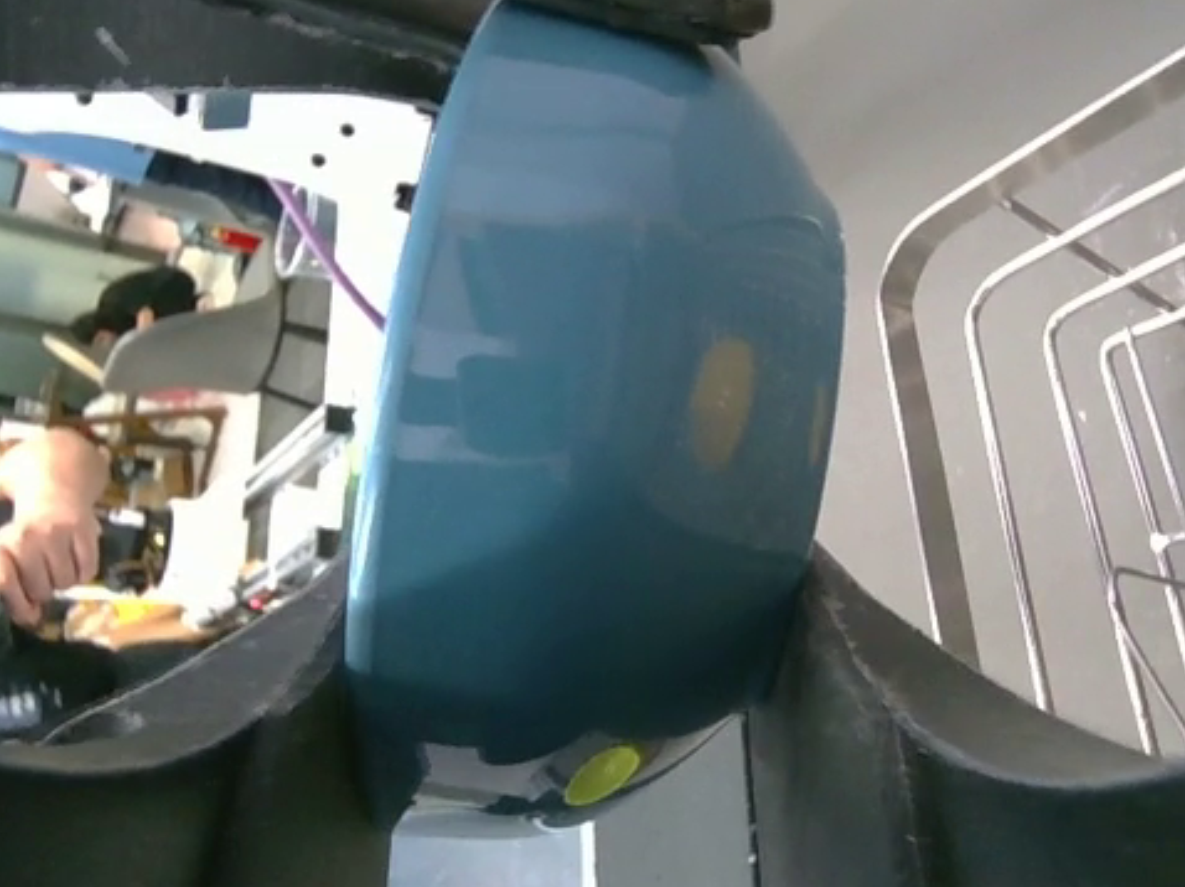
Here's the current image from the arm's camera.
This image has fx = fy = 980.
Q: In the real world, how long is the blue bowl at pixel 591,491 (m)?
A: 0.087
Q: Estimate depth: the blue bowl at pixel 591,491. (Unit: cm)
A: 9.2
